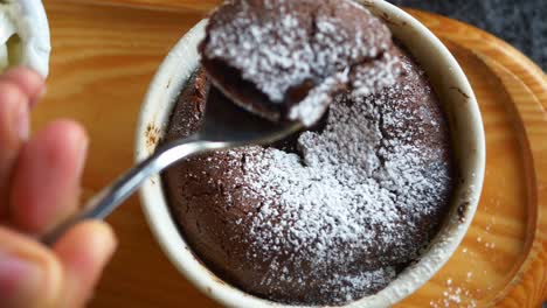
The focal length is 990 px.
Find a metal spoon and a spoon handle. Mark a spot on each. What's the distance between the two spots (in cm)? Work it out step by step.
Metal spoon: at (208, 139), depth ≈ 26.2 cm
Spoon handle: at (132, 182), depth ≈ 23.8 cm
Offset across the image ≈ 2.0 cm
Depth offset = 26.2 - 23.8 = 2.4 cm
Total distance = √(offset across the image² + depth offset²) = √(2.0² + 2.4²) = 3.1 cm
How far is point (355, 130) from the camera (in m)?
0.292
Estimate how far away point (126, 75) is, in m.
0.335
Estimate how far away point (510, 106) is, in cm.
33.4
